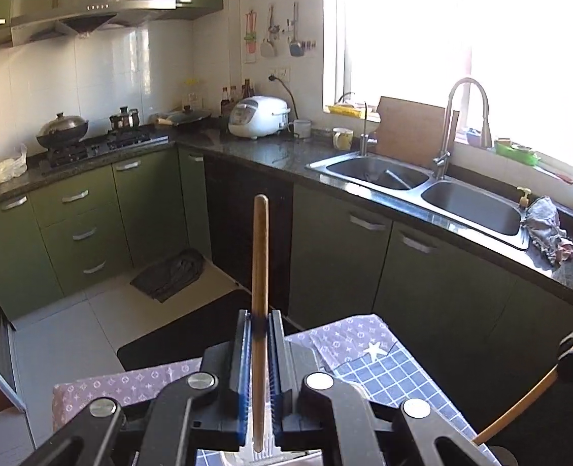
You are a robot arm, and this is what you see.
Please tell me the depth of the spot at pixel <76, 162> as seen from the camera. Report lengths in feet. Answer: About 4.2 feet
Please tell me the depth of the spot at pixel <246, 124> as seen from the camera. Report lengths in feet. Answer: About 4.9 feet
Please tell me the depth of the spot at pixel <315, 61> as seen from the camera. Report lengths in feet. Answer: About 4.8 feet
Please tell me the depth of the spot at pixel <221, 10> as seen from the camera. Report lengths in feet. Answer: About 5.4 feet
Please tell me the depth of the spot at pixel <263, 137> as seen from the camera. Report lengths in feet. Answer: About 5.2 feet
